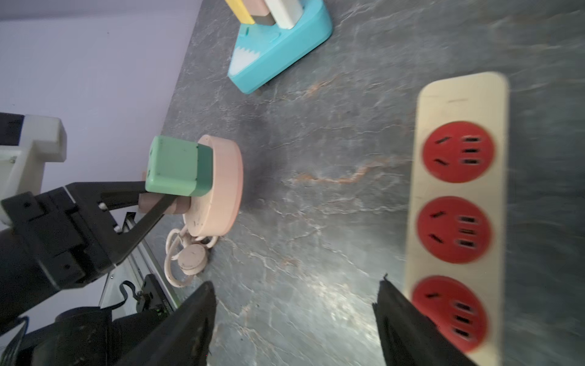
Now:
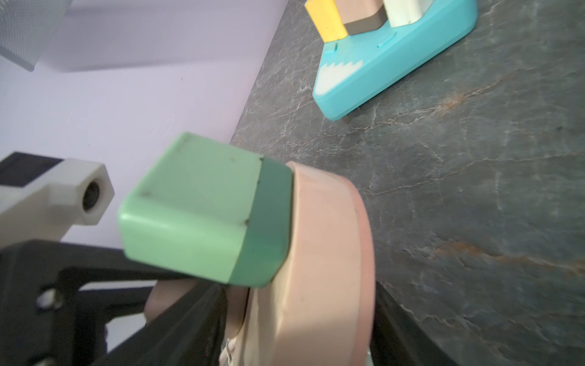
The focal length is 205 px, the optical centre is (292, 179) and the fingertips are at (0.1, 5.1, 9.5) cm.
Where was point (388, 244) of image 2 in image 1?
[274, 179]
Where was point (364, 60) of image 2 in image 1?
[261, 52]
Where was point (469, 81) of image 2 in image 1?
[322, 75]
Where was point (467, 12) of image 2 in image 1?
[322, 25]
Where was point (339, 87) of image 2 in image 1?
[246, 70]
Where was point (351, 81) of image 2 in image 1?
[253, 66]
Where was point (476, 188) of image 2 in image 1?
[315, 144]
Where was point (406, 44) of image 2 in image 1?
[286, 44]
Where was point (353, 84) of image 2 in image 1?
[256, 68]
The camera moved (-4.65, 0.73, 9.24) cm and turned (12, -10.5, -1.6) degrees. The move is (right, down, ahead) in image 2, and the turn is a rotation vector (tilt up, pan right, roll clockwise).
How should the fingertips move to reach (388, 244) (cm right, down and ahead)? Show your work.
Match in image 1: (274, 179)
Lens distortion: small
Corrected for the turn = (274, 179) rotated by (-12, 10.5, 1.6) degrees = (311, 223)
Disparity in x = 311 − 388 = -77 px
Pixels from centre = 311 − 292 = 19 px
Depth = (focal length × move right − pixels from centre × move ahead) / disparity = (205 × (-4.65) − 19 × 9.24) / (-77) = (-953.25 − 175.56) / (-77) = -1128.81 / (-77) = 14.7 cm
Right of the camera ≈ 6.8 cm
Down from the camera ≈ 4.4 cm
From the fingertips = (right, down, depth) − fingertips = (6.8, 4.4, 14.7) − (0.1, 5.1, 9.5) = (6.7, -0.7, 5.2) cm
Between the fingers? no
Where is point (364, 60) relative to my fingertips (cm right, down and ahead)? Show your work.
Match in image 1: (261, 52)
Lens distortion: small
Corrected for the turn = (261, 52) rotated by (-12, 10.5, 1.6) degrees = (303, 106)
Disparity in x = 303 − 364 = -61 px
Pixels from centre = 303 − 292 = 11 px
Depth = (focal length × move right − pixels from centre × move ahead) / disparity = (205 × (-4.65) − 11 × 9.24) / (-61) = (-953.25 − 101.64) / (-61) = -1054.89 / (-61) = 17.3 cm
Right of the camera ≈ 6.0 cm
Down from the camera ≈ -9.2 cm
From the fingertips = (right, down, depth) − fingertips = (6.0, -9.2, 17.3) − (0.1, 5.1, 9.5) = (5.9, -14.3, 7.8) cm
Between the fingers? no
